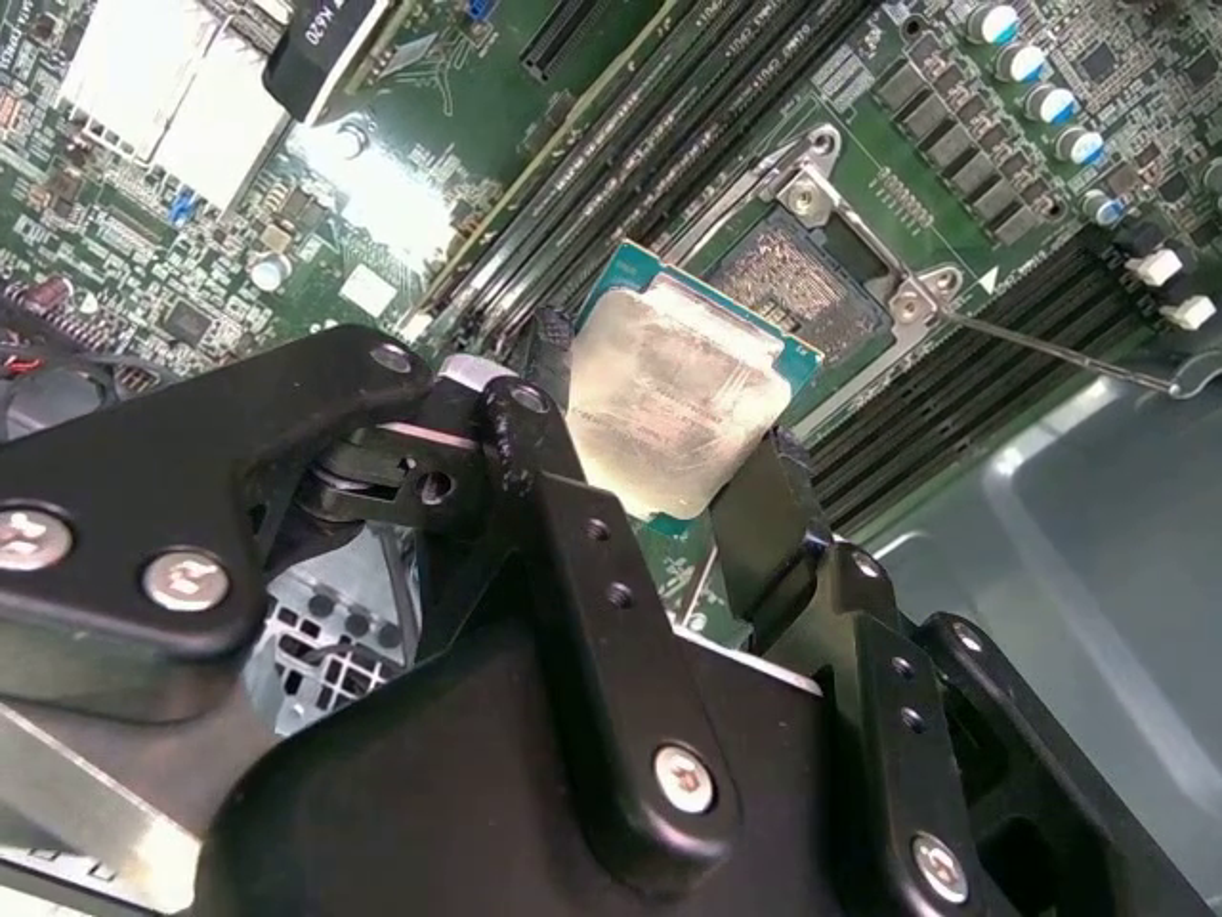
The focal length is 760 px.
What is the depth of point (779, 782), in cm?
7.6
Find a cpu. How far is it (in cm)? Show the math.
Location: (673, 402)
Edges: (573, 341), (751, 448)
Size in the image = √((751 − 573)² + (448 − 341)²) = 208 px
Physical size ≈ 4.1 cm
Distance from the camera = focal length × physical size / size in the image = 760 × 4.1 / 208 = 15.0 cm
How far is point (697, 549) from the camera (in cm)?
27.6
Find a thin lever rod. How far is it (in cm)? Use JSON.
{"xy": [1070, 356], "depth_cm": 22.5}
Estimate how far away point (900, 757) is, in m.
0.08
